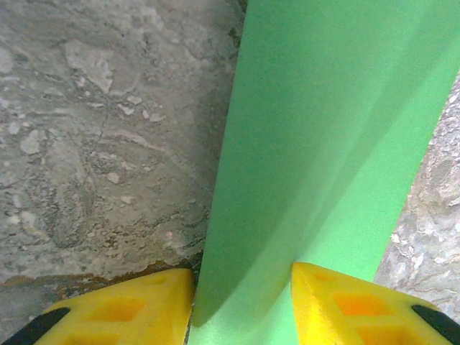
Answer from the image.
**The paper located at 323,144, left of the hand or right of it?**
right

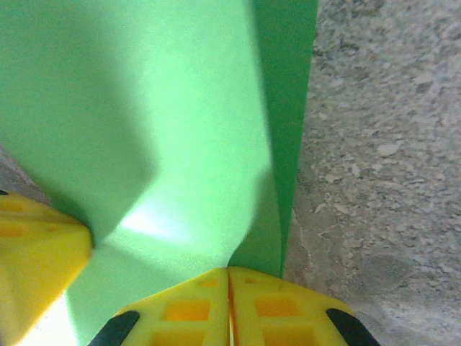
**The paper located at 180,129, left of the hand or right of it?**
left

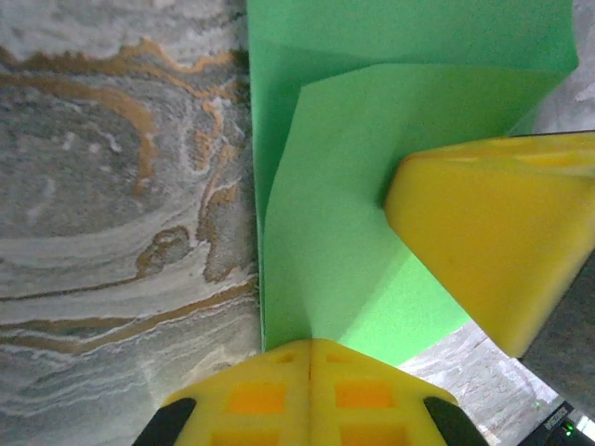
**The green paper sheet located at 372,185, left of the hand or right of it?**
right

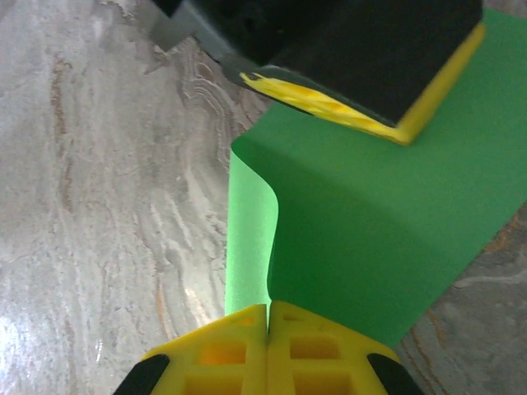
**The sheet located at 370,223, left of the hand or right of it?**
right

